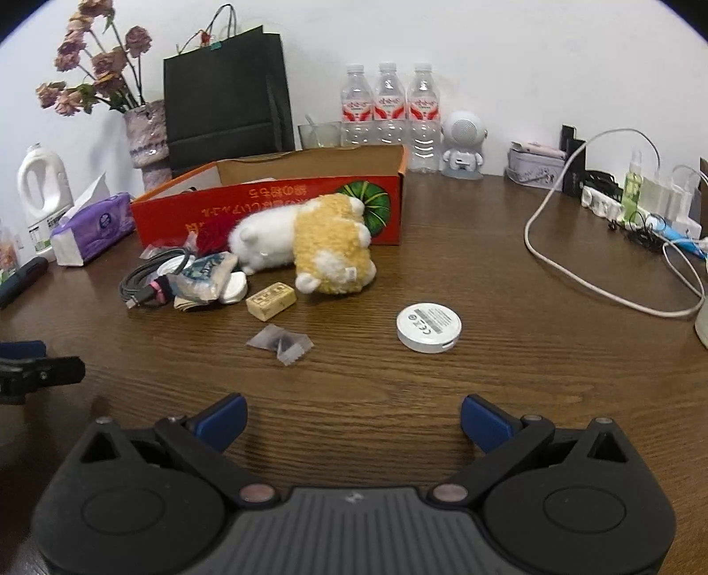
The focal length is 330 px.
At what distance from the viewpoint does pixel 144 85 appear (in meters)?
0.55

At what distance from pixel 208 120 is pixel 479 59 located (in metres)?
0.54

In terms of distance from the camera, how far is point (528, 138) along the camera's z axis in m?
0.53

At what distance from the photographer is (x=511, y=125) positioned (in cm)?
52.7

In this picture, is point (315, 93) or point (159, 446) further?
point (315, 93)

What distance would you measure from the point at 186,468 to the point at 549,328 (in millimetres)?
226

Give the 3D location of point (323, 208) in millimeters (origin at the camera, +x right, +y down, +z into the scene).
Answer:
(-25, -87, 248)

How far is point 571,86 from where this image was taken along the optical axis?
1.417 feet

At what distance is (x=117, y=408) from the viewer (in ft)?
0.54

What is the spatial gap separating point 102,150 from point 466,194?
1.01 meters

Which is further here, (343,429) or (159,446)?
(343,429)

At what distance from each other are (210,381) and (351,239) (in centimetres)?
13.1

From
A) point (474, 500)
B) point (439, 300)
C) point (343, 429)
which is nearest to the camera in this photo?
point (474, 500)

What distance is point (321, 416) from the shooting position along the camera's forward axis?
16.2 centimetres

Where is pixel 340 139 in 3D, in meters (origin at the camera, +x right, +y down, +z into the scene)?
(-0.031, -0.360, 0.593)

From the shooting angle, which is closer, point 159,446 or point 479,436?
point 159,446

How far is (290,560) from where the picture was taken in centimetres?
3.9

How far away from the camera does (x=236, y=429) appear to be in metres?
0.12

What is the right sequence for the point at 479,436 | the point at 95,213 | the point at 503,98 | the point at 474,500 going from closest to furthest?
the point at 474,500 < the point at 479,436 < the point at 95,213 < the point at 503,98

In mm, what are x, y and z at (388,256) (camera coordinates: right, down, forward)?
(30, -56, 296)

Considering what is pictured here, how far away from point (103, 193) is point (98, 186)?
28mm

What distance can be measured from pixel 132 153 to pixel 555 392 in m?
0.85

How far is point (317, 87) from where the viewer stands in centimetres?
55.1
